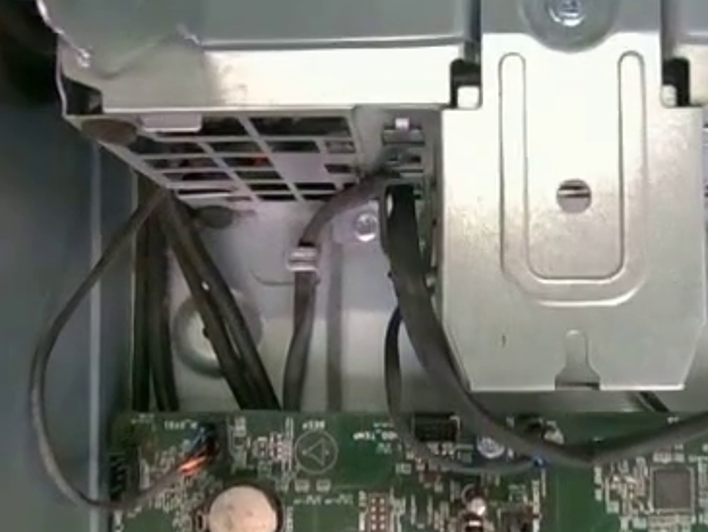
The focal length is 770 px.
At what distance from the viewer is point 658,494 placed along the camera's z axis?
210 mm

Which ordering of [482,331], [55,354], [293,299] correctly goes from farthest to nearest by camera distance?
1. [293,299]
2. [55,354]
3. [482,331]

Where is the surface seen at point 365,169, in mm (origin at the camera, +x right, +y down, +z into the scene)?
(3, -23, 194)

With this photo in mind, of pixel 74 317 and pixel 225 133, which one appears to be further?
pixel 74 317

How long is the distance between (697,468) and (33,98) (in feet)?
0.649

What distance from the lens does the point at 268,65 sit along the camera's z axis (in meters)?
0.151

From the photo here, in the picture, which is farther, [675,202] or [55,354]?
[55,354]

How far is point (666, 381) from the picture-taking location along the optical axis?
13.6 cm

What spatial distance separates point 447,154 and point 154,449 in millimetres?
132

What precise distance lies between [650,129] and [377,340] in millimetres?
116

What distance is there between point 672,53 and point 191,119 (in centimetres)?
9.3

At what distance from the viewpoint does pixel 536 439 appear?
17.9 centimetres

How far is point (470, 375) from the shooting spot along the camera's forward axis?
5.44 inches

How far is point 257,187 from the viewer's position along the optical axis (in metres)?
0.216

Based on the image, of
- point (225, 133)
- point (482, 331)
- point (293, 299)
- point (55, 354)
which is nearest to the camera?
point (482, 331)

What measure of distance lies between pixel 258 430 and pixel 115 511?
4.4 centimetres

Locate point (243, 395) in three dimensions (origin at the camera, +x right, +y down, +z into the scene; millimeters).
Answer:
(-33, 39, 233)

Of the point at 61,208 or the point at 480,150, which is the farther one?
the point at 61,208

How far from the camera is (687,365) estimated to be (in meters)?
0.136

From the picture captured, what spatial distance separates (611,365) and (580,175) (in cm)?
3.5

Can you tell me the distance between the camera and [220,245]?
0.247m

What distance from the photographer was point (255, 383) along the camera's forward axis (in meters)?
0.234

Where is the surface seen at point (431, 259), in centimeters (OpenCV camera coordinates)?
(1.6, -0.1, 15.5)
